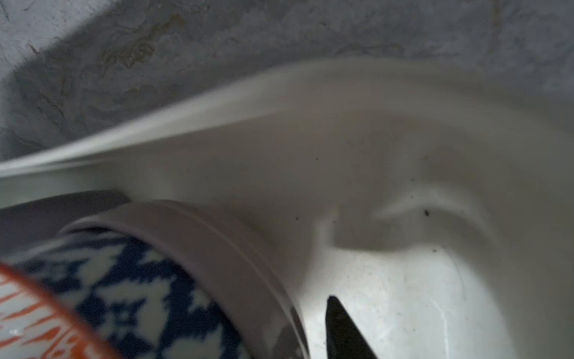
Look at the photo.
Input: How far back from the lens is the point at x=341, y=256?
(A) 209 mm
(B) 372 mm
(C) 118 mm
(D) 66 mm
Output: C
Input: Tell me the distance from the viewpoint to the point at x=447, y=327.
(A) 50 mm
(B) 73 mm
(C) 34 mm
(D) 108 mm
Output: D
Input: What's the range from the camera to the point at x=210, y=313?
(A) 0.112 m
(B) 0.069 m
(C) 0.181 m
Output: B
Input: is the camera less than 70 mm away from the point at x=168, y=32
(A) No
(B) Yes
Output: A
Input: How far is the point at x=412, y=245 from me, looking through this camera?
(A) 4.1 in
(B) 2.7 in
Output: A
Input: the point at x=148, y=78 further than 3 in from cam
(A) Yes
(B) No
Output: A
